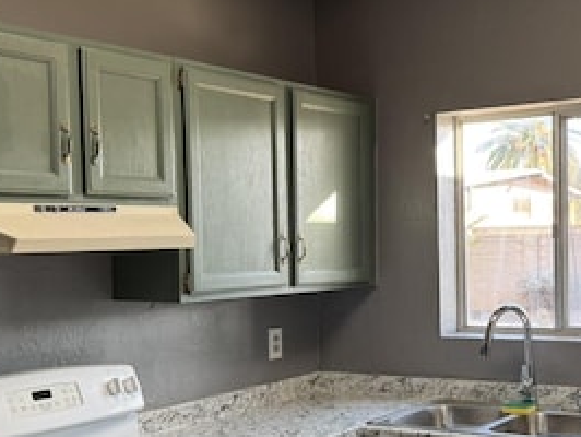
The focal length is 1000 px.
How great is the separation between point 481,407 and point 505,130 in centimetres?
107

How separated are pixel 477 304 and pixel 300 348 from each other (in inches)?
29.1

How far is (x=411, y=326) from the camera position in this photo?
3941mm

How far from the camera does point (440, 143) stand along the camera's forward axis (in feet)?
12.8

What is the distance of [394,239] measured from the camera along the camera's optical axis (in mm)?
4004

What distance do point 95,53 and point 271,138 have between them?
79 cm

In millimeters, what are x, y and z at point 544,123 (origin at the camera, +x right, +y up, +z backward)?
(963, 362, -3749)

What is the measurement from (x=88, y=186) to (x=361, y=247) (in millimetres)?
1384

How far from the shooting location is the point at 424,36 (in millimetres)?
3924

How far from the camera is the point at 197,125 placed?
3.20 meters

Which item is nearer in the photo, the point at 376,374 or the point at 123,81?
the point at 123,81

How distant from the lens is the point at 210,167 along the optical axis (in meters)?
3.24

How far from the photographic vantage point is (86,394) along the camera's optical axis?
304 centimetres

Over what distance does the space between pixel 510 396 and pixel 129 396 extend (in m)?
1.41

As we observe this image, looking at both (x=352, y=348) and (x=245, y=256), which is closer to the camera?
(x=245, y=256)

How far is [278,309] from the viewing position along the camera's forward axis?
3.97m

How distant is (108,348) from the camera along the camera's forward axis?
3.27 m

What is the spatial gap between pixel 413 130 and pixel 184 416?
1.41 meters

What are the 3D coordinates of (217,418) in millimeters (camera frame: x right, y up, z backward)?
(-259, -717, -3612)

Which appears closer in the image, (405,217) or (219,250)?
(219,250)

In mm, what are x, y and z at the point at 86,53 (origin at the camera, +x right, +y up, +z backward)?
(-547, 444, -2869)
